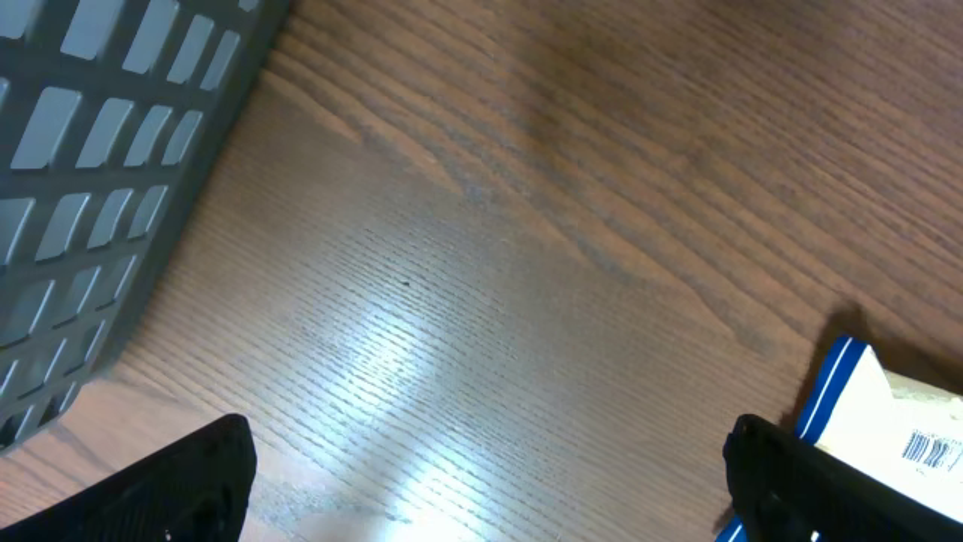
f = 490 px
What distance separates the barcode from the camera? Report lengths in centimeters. Round it. Reply in plain English. -> Estimated at 26 cm.
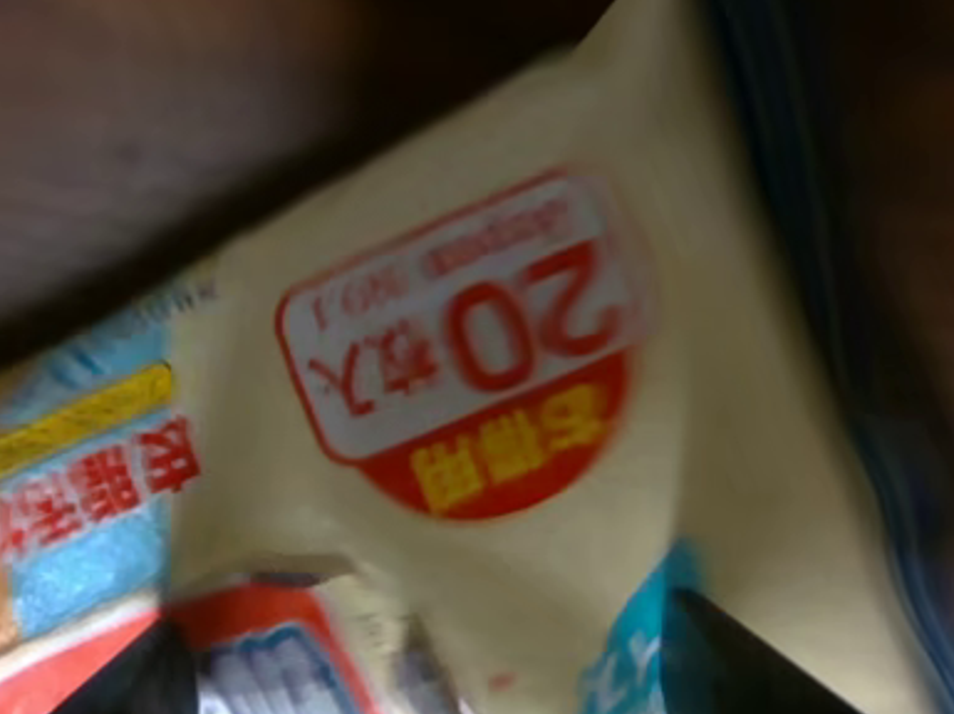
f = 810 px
What distance separates the snack bag at [449, 422] from the camera? Report lengths in centimeters. Round it. Reply in plain English. -> Estimated at 9 cm.
